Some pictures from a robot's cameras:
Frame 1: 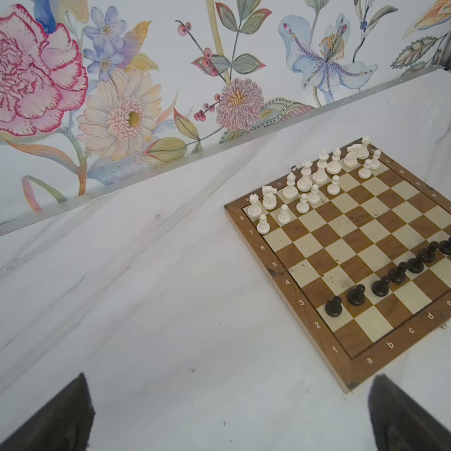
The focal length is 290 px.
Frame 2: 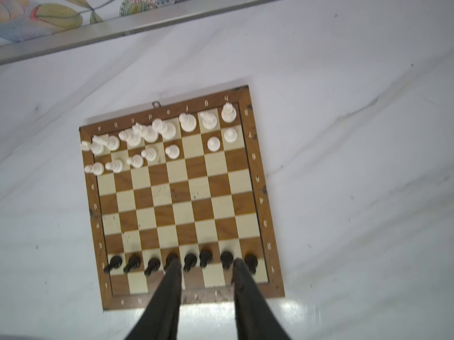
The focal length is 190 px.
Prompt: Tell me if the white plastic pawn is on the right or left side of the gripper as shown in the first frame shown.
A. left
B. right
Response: B

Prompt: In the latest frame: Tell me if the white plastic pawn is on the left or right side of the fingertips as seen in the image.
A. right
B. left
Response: B

